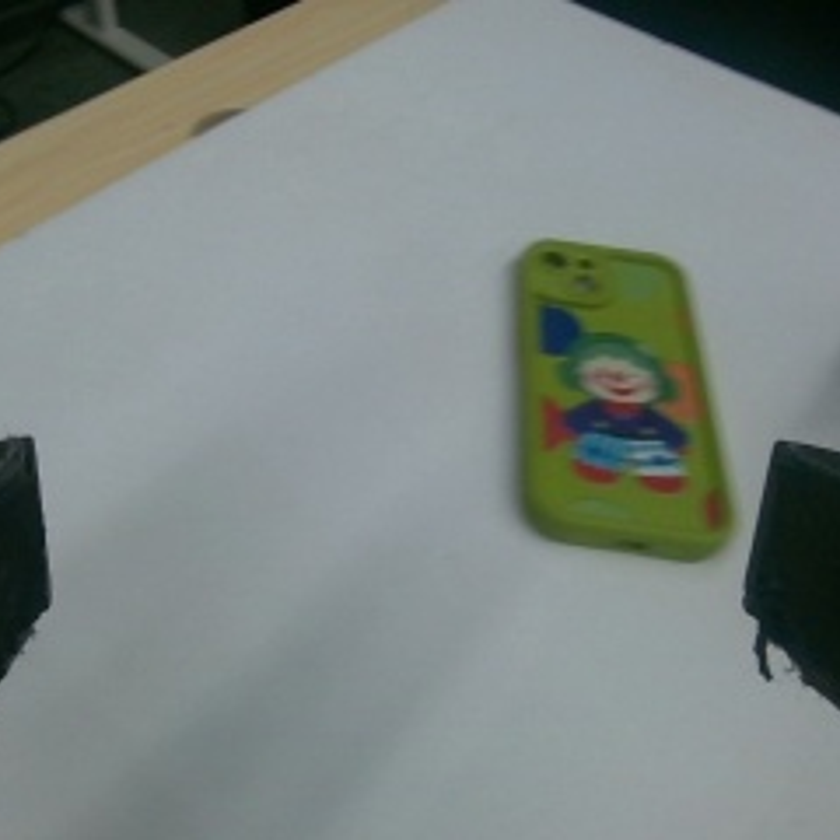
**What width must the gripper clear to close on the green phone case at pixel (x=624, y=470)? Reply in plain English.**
From the image, the width of the green phone case at pixel (x=624, y=470) is estimated at 3.0 inches.

